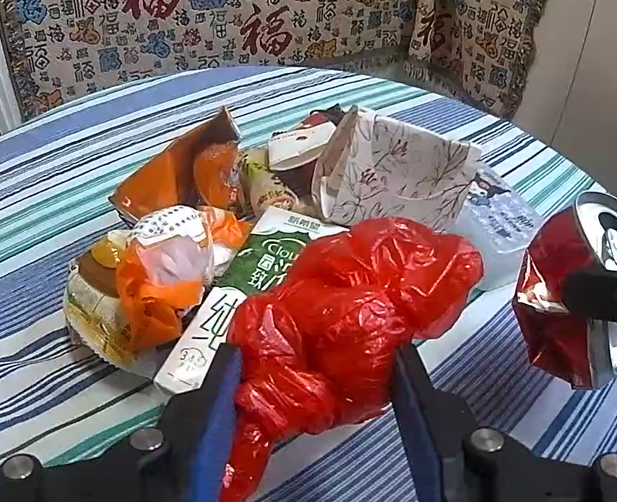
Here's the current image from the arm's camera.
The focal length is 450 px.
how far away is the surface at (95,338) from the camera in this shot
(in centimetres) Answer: About 18.7 cm.
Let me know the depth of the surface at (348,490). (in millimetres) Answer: 177 mm.
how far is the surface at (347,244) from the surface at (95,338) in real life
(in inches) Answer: Looks like 5.1 in.
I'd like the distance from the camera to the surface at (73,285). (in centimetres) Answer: The surface at (73,285) sits about 19.9 cm away.
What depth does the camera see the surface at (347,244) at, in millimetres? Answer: Close to 138 mm.
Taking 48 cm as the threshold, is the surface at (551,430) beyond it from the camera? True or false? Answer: false
